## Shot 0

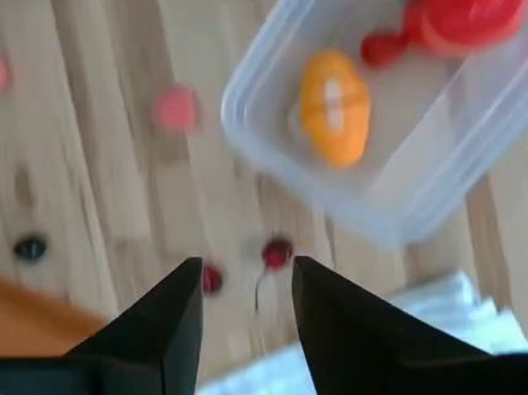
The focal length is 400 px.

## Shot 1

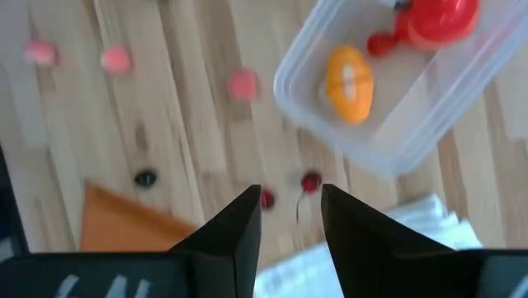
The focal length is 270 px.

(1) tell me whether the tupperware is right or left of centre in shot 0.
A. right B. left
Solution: A
